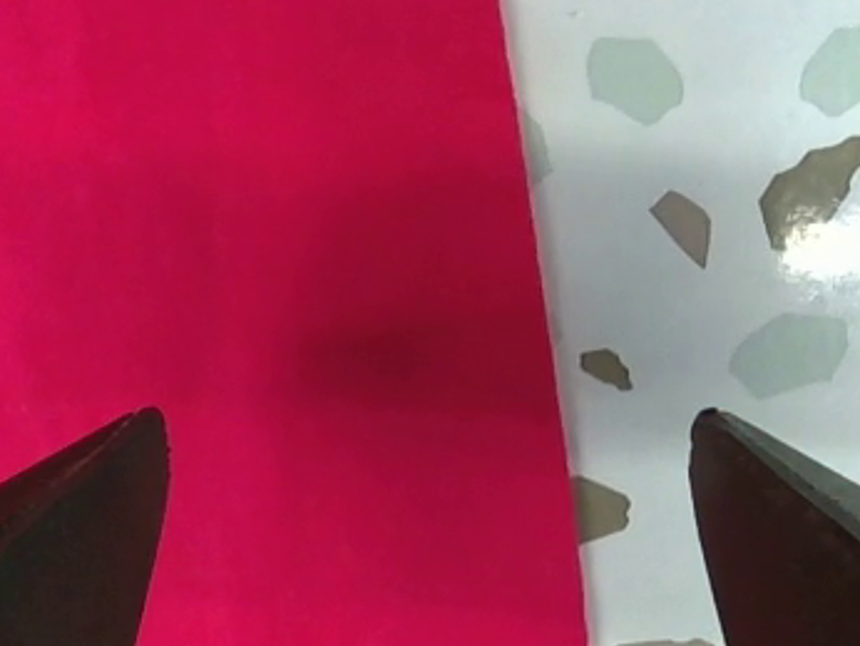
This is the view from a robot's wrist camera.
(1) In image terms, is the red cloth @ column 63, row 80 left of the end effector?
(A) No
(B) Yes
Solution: B
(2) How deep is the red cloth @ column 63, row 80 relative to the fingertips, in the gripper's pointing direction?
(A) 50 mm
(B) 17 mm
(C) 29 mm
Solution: A
